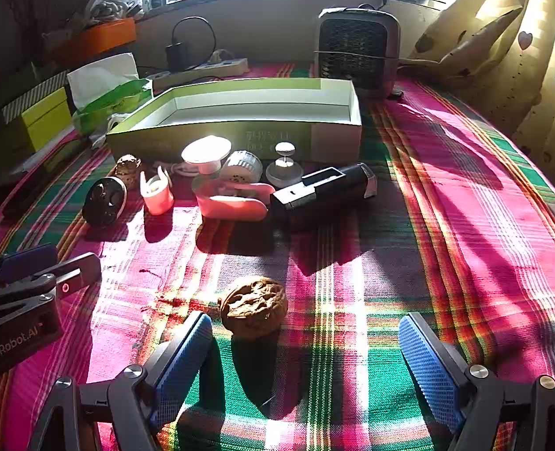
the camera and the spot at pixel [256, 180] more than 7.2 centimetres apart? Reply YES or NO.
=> YES
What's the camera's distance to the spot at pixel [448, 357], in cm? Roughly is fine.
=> 7 centimetres
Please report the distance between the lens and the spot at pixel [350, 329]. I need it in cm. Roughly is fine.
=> 11 centimetres
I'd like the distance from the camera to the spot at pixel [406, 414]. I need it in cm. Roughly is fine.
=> 8 centimetres
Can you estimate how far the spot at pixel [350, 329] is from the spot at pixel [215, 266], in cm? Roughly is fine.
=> 8 centimetres
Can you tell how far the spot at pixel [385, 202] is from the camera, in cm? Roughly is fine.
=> 17 centimetres
